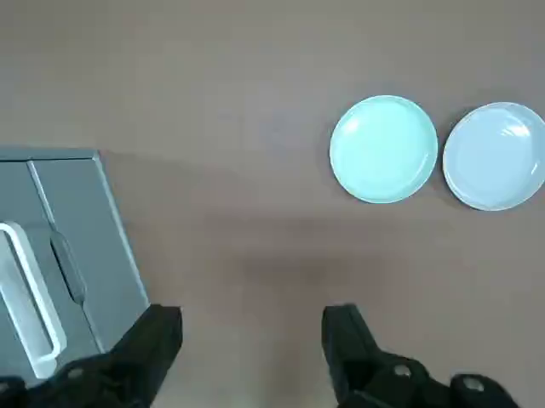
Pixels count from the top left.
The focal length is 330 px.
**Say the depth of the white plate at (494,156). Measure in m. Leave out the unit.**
0.576

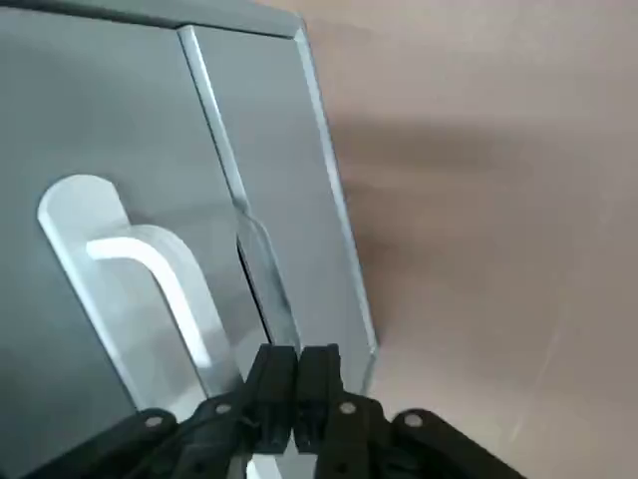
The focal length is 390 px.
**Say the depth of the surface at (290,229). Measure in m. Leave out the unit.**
0.269

